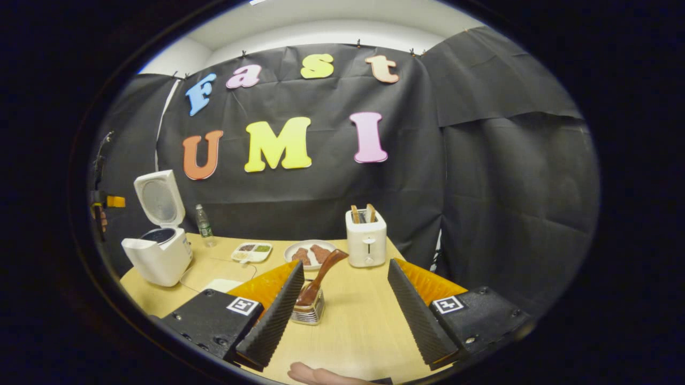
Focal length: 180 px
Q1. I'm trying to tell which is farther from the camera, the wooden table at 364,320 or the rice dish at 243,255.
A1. The rice dish

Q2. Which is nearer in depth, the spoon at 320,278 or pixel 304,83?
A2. The spoon at 320,278

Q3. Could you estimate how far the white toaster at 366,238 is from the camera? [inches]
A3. Approx. 19.9 in

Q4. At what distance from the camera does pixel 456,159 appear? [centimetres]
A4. Approx. 76.4 cm

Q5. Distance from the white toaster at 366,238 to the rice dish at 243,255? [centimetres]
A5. Approx. 49.6 cm

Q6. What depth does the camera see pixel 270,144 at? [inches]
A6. Approx. 31.4 in

